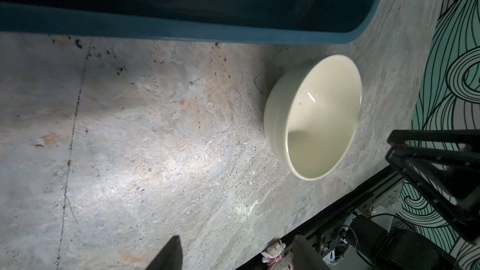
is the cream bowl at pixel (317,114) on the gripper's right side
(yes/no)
yes
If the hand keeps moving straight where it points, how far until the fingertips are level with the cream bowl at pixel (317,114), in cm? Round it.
16
